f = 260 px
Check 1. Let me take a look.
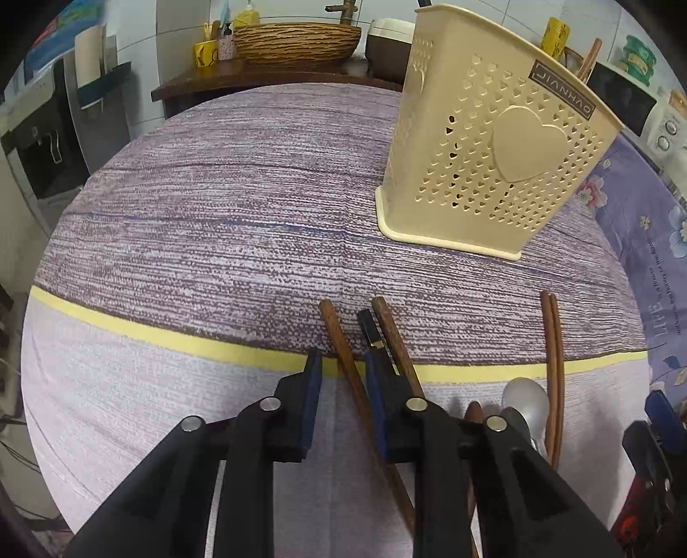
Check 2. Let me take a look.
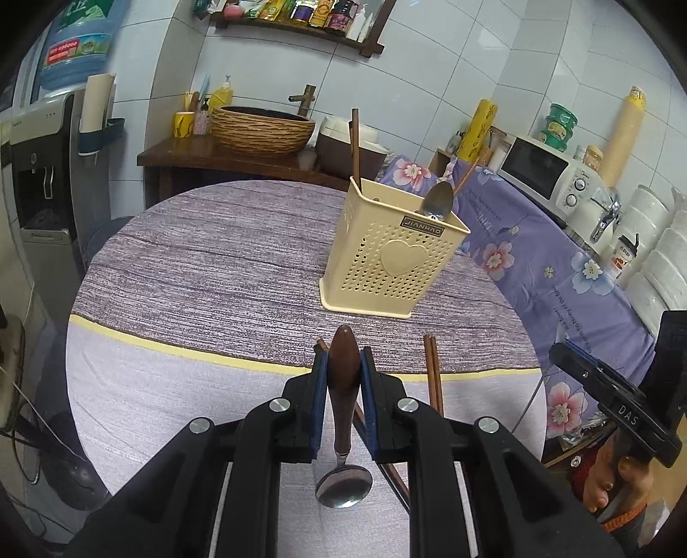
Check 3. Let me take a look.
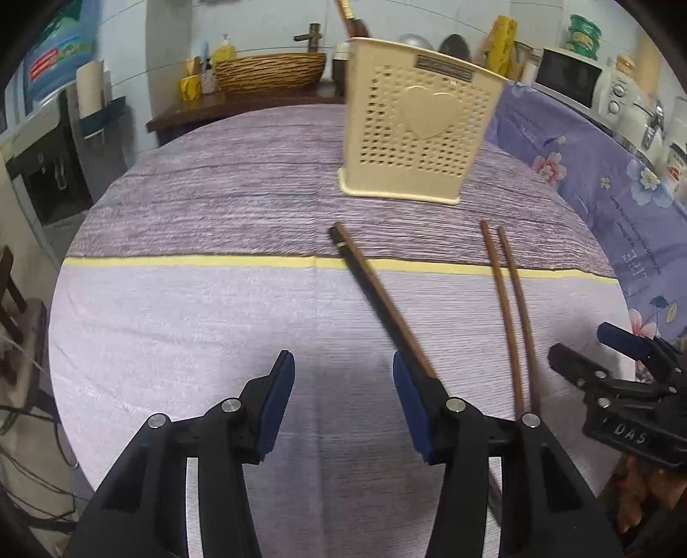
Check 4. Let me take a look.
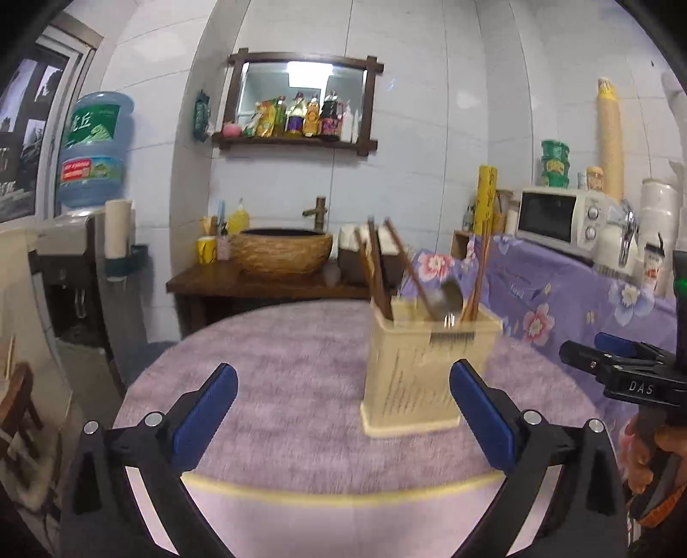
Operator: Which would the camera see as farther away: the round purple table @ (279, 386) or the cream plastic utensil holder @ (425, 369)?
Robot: round purple table
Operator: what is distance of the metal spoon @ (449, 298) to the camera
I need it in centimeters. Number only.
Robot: 29
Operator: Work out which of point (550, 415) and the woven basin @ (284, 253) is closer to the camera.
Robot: point (550, 415)
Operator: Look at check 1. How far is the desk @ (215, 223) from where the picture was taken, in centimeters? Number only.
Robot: 17
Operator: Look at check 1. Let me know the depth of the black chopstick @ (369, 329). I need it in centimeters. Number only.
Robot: 14
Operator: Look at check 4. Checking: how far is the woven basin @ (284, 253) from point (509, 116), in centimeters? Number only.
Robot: 137
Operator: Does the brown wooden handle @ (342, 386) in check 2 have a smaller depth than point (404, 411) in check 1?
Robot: Nope
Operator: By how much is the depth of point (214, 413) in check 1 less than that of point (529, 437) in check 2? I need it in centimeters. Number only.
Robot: 15
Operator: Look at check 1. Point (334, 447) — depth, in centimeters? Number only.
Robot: 11
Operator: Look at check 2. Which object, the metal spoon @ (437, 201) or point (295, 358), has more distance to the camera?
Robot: metal spoon @ (437, 201)
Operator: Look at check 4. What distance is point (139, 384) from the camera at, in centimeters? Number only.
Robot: 29
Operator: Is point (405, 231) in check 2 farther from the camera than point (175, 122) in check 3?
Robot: Nope
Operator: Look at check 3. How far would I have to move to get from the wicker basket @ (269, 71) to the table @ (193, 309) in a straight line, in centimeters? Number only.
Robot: 75
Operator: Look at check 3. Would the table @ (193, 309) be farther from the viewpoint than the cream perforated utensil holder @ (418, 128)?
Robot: Nope
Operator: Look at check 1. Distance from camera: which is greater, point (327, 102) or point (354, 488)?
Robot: point (327, 102)
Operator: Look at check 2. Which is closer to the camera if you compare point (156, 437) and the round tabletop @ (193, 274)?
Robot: point (156, 437)
